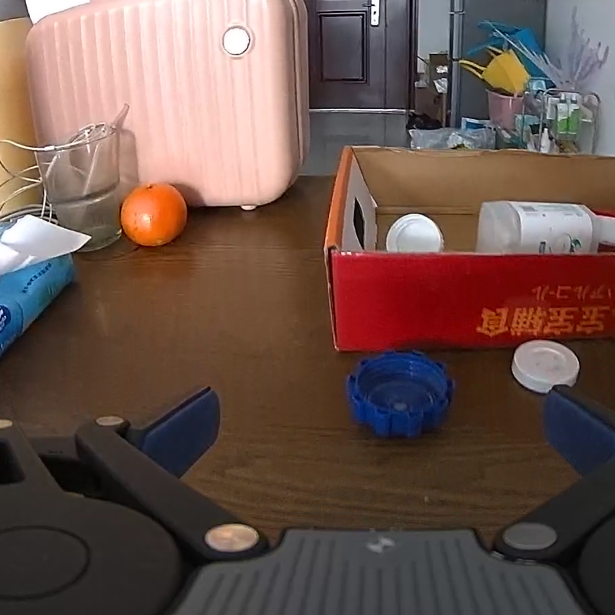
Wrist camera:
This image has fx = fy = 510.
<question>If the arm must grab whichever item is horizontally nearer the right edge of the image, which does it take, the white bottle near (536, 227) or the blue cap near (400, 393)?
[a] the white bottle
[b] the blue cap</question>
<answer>a</answer>
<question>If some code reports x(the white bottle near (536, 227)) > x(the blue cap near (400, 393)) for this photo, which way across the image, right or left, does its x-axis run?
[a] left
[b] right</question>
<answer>b</answer>
